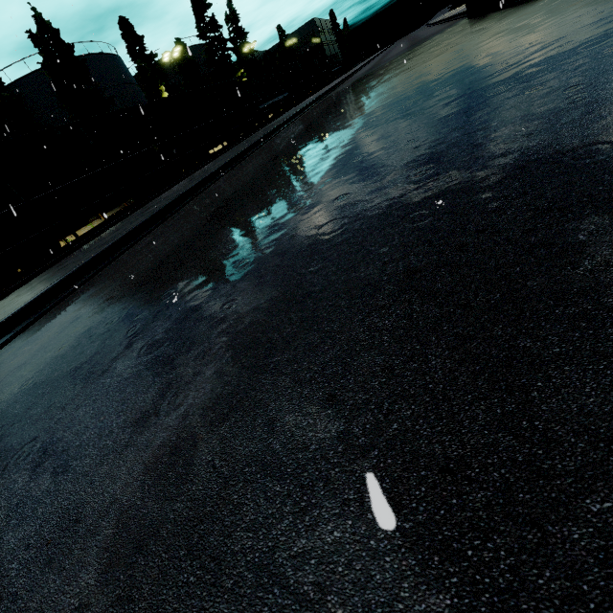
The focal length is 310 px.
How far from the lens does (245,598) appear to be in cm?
84

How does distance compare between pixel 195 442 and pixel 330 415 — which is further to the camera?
pixel 195 442

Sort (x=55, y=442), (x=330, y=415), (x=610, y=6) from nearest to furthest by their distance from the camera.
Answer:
(x=330, y=415), (x=55, y=442), (x=610, y=6)

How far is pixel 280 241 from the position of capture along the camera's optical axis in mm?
2930

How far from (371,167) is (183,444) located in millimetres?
3313

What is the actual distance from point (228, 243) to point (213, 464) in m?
2.89

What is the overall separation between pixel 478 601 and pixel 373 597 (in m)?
0.23

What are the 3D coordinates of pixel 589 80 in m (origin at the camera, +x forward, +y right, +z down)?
(2.55, 2.36, -1.88)

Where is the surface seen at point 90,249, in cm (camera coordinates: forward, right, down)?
(905, -638, -168)

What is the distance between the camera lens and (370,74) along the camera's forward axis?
20391 mm

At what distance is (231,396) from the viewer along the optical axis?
4.97 feet

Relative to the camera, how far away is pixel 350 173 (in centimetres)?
367

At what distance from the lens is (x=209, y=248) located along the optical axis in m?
3.95

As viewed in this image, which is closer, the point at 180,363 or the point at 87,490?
the point at 87,490

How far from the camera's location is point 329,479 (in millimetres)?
982

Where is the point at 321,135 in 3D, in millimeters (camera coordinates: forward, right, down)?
(7555, 366, -4214)

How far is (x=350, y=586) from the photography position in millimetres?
757

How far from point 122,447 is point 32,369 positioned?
2722 millimetres

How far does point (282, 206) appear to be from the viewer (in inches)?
155

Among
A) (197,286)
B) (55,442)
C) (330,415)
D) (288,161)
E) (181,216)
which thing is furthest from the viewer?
(181,216)

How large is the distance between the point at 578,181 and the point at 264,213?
10.6 ft

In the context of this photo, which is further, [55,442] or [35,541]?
[55,442]

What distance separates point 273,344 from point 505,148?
223 centimetres
